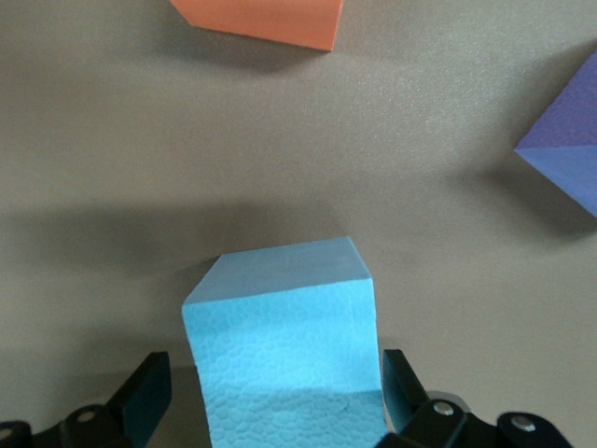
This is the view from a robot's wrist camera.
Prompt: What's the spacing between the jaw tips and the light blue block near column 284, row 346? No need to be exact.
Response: Distance is 6 centimeters.

